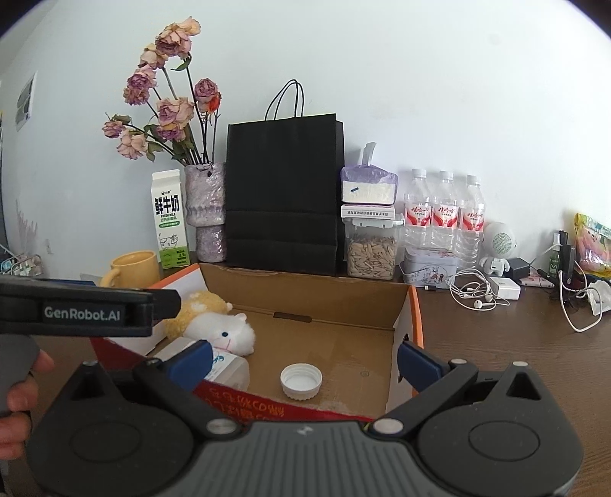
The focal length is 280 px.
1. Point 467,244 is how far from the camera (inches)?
21.7in
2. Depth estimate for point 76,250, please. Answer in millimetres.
1017mm
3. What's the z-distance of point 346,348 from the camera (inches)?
13.5in
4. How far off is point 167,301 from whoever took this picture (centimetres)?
16.7cm
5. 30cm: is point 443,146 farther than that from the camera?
Yes
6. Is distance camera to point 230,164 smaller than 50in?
Yes
